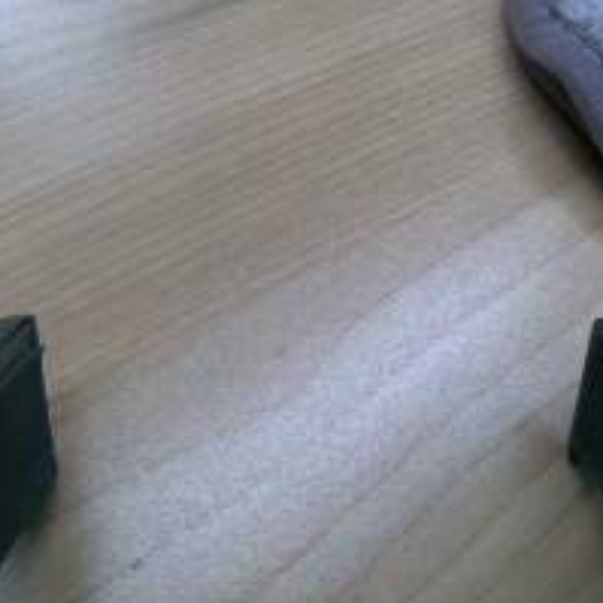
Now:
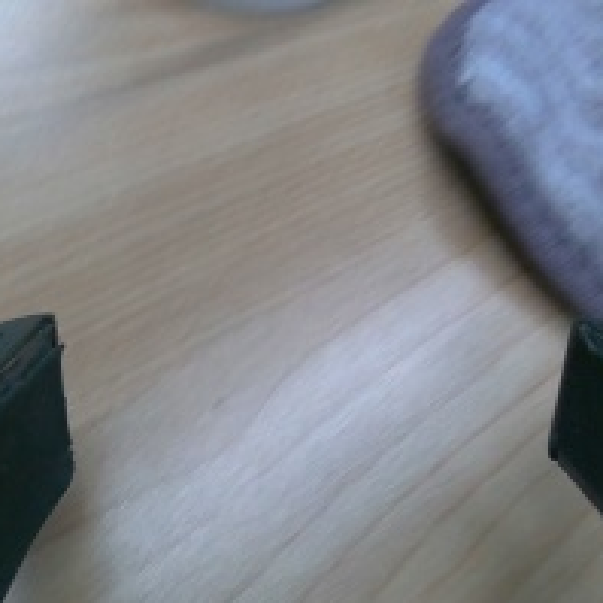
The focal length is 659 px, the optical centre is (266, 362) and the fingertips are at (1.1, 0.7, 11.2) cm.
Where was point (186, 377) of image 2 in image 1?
[244, 323]
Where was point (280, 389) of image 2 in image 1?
[346, 338]
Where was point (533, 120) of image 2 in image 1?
out of view
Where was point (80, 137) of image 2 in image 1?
[132, 70]
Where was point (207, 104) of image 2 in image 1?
[270, 33]
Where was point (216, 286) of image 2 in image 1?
[278, 226]
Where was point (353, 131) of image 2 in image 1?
[431, 59]
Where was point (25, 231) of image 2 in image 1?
[74, 168]
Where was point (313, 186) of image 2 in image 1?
[387, 118]
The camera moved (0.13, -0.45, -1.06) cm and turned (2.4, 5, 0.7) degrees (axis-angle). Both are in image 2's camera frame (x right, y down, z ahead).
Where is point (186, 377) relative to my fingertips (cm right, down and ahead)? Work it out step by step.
In image 1: (244, 323)
Lens distortion: small
Without the rotation = (244, 323) rotated by (-2.4, -5, -0.7) degrees = (186, 351)
Shift in y = 351 - 377 = -26 px
Pixels from centre = 351 - 362 = -11 px
Depth = (focal length · move down - pixels from centre · move ahead) / shift = (659 · (-0.45) - (-11) · (-1.06)) / (-26) = (-296.55 - 11.66) / (-26) = -308.21 / (-26) = 11.9 cm
Right of the camera = (x - centre x) · depth / focal length = (186 - 266) · 11.9 / 659 = -1.4 cm
Down from the camera = (y - centre y) · depth / focal length = (377 - 362) · 11.9 / 659 = 0.3 cm
From the fingertips = (right, down, depth) - fingertips = (-1.4, 0.3, 11.9) - (1.1, 0.7, 11.2) = (-2.5, -0.4, 0.7) cm
Between the fingers? maybe
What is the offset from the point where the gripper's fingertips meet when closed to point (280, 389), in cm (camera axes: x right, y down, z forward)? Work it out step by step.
In image 1: (346, 338)
Lens distortion: small
Without the rotation = (346, 338) rotated by (-2.4, -5, -0.7) degrees = (288, 365)
Shift in y = 365 - 389 = -24 px
Pixels from centre = 365 - 362 = 3 px
Depth = (focal length · move down - pixels from centre · move ahead) / shift = (659 · (-0.45) - 3 · (-1.06)) / (-24) = (-296.55 - (-3.18)) / (-24) = -293.37 / (-24) = 12.2 cm
Right of the camera = (x - centre x) · depth / focal length = (280 - 266) · 12.2 / 659 = 0.3 cm
Down from the camera = (y - centre y) · depth / focal length = (389 - 362) · 12.2 / 659 = 0.5 cm
From the fingertips = (right, down, depth) - fingertips = (0.3, 0.5, 12.2) - (1.1, 0.7, 11.2) = (-0.8, -0.2, 1.0) cm
Between the fingers? maybe
